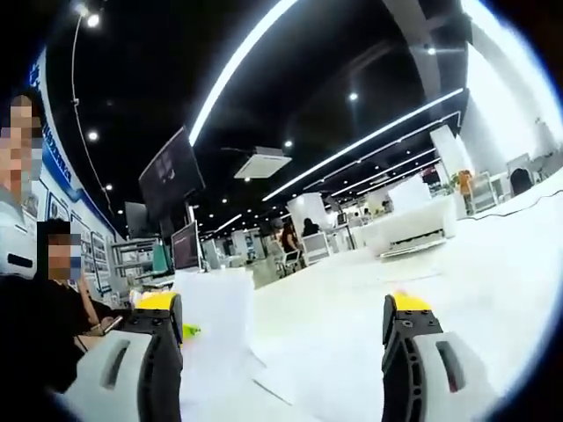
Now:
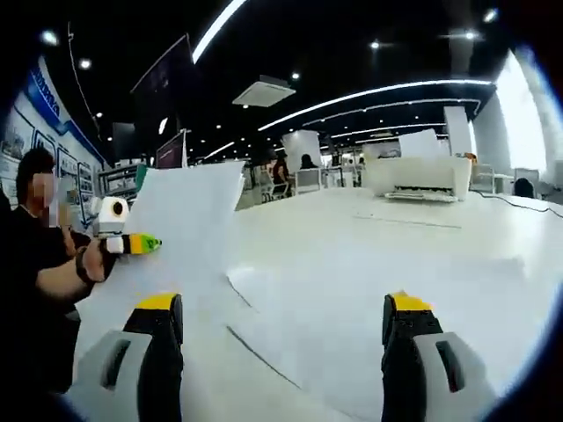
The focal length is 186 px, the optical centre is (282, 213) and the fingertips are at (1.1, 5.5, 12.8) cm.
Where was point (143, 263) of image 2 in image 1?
[186, 344]
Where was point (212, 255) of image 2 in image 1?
[239, 336]
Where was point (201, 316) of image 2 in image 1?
[231, 383]
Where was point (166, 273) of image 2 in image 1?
[205, 354]
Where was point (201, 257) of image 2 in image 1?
[231, 338]
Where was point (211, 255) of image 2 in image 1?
[239, 336]
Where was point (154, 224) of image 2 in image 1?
[191, 315]
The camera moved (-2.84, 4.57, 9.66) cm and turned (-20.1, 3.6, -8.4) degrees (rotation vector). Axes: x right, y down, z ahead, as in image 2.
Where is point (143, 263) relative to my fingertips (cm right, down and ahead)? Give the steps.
In image 1: (186, 344)
Lens distortion: too large to triangulate
Depth by eye ≈ 19.3 cm
Right of the camera ≈ -18.7 cm
Down from the camera ≈ 6.8 cm
Offset = (right, down, depth) − fingertips = (-18.7, 6.8, 19.3) − (1.1, 5.5, 12.8) = (-19.8, 1.3, 6.5) cm
If I closed now, would that point be between the fingertips? no
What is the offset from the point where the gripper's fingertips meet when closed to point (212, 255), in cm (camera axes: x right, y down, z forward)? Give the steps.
In image 1: (239, 336)
Lens distortion: too large to triangulate
Depth by eye ≈ 20.6 cm
Right of the camera ≈ -8.3 cm
Down from the camera ≈ 5.0 cm
Offset = (right, down, depth) − fingertips = (-8.3, 5.0, 20.6) − (1.1, 5.5, 12.8) = (-9.4, -0.5, 7.8) cm
If I closed now, would that point be between the fingertips? no
